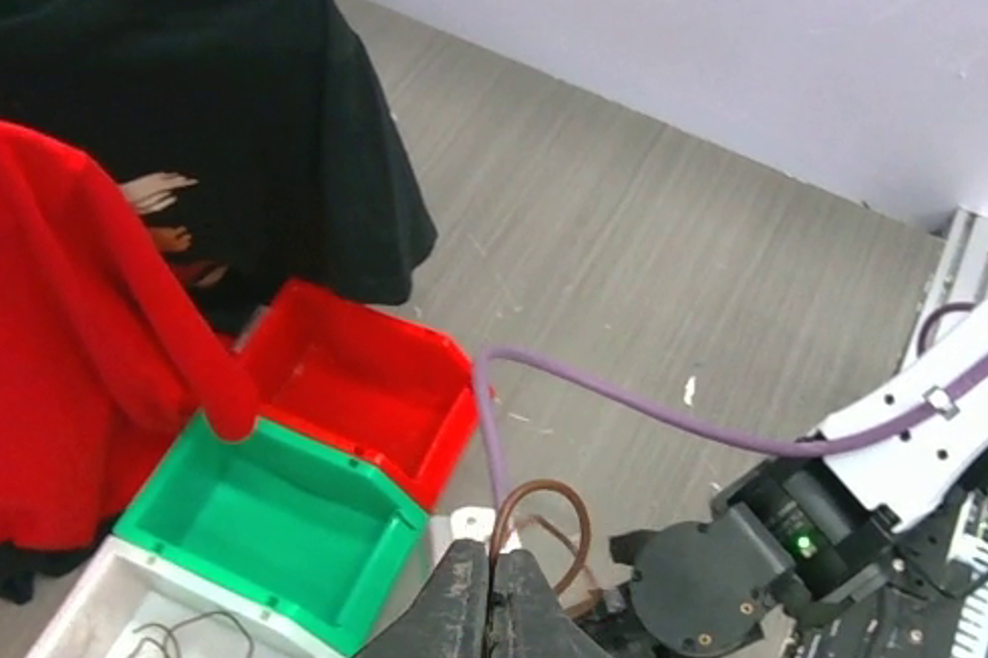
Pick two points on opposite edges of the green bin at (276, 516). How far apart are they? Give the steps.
True size ≈ 18.4 cm
Edge pixels: (165, 459), (395, 579)
Size in the image = √((395 - 165)² + (579 - 459)²) = 259 px
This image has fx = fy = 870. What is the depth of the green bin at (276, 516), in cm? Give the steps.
Depth = focal length × true size / size in the image = 870 × 18.4 / 259 = 61.8 cm
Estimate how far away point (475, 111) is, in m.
0.887
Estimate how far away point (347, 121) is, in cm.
48.5
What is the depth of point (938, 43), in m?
0.727
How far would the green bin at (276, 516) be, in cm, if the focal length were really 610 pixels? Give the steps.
Depth = focal length × true size / size in the image = 610 × 18.4 / 259 = 43.3 cm
